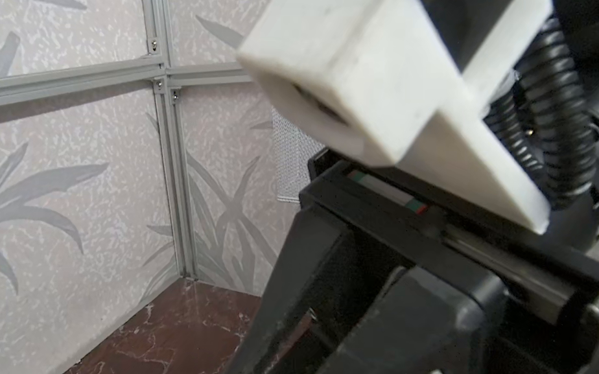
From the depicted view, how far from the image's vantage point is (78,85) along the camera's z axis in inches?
23.86

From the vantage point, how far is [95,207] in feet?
2.243

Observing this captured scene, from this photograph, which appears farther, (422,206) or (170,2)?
(170,2)

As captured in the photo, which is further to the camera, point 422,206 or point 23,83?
point 23,83

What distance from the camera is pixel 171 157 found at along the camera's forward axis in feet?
2.743

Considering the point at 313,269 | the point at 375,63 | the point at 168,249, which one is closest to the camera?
the point at 375,63

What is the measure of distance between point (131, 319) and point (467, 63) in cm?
73.4

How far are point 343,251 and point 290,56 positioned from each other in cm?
7.6

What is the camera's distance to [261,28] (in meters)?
0.092

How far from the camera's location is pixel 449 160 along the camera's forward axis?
118 mm

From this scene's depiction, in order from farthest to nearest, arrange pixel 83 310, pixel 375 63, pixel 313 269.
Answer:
pixel 83 310 → pixel 313 269 → pixel 375 63

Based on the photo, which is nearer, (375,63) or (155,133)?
(375,63)

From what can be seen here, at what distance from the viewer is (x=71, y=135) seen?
24.88 inches

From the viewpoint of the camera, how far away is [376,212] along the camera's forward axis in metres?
0.144

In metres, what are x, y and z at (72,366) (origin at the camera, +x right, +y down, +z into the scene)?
(-0.346, 0.255, 0.593)

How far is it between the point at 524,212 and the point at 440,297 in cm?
3.0

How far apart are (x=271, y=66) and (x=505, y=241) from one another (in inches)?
3.25

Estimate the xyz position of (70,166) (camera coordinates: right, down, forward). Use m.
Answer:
(-0.358, -0.031, 0.634)

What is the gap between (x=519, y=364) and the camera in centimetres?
13.0

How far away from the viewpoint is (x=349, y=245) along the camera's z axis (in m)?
0.146

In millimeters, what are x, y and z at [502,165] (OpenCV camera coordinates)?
(45, -4, 112)

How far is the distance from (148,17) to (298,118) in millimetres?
759

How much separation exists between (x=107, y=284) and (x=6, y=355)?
0.205 metres
